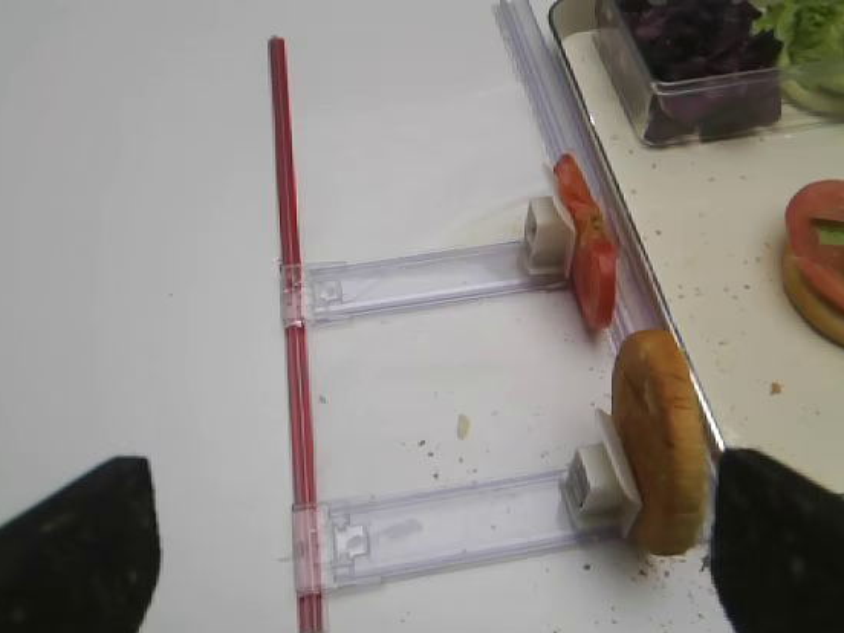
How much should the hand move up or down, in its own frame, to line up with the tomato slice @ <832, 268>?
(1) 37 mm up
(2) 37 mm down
2

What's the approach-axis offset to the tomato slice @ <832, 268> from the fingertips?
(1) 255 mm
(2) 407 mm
1

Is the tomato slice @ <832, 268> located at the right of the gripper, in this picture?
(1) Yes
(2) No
1

